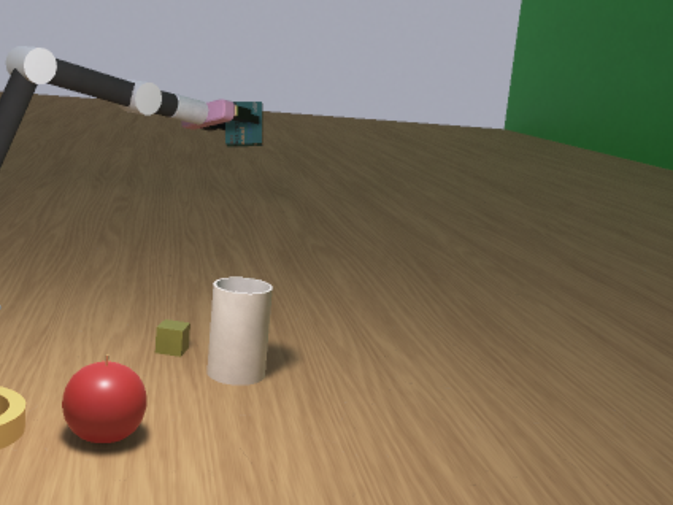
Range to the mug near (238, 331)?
~93.4 cm.

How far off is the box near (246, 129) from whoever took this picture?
~152.8 cm.

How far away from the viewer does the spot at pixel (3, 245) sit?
~143.8 cm.

